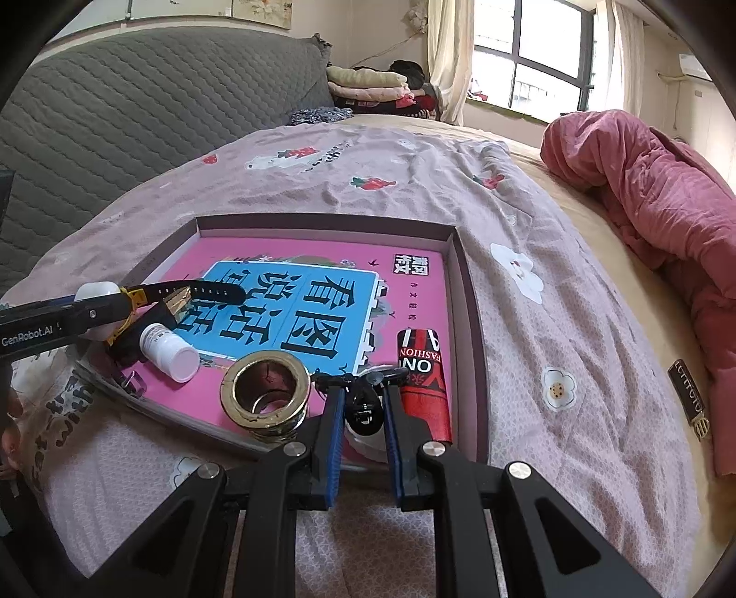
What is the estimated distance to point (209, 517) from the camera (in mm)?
47

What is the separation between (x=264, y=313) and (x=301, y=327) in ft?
0.113

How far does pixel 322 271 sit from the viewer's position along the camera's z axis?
0.245m

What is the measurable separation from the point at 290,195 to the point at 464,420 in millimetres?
382

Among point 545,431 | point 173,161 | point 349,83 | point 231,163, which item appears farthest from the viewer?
point 349,83

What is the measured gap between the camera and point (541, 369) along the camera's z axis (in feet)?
0.582

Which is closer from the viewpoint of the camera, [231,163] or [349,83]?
[231,163]

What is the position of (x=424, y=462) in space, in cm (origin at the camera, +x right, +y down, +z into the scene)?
(1.7, 4.0, 7.1)

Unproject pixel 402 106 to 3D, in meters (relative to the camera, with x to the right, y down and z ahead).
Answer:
(0.234, -1.366, 1.398)

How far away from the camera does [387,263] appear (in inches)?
10.06

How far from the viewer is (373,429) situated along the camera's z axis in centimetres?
11.5

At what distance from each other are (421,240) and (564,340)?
16.4 centimetres

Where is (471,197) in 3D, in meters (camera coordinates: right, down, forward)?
(0.176, -0.207, 0.413)

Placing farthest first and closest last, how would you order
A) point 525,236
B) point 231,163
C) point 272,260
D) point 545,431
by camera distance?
point 231,163 → point 525,236 → point 272,260 → point 545,431

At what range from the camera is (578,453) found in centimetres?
13.2

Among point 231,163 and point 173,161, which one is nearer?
point 231,163

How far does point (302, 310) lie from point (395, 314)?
6.9 cm

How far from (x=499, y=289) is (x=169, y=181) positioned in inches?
27.17

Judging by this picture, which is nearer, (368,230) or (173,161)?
(368,230)

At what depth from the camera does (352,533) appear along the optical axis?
108 mm

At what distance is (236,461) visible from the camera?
0.131 m

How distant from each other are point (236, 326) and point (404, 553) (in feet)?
0.599

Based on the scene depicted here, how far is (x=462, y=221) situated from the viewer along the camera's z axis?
320mm
